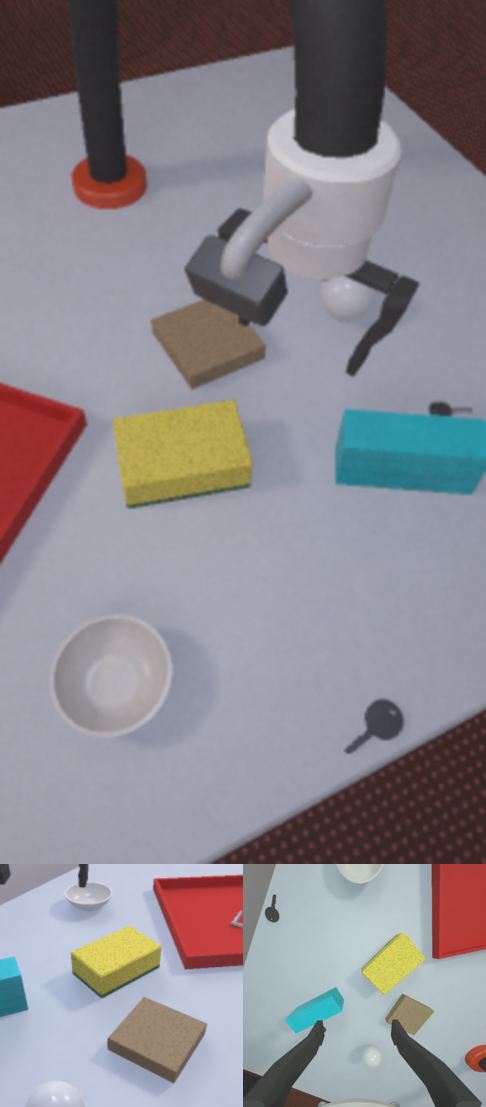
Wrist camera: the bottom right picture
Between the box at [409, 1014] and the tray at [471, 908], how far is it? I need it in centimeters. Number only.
25

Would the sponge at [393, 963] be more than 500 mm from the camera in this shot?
No

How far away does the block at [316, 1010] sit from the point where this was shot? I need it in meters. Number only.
0.24

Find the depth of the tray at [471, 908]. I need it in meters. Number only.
0.26

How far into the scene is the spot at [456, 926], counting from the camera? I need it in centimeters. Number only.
27

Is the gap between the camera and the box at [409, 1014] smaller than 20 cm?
No

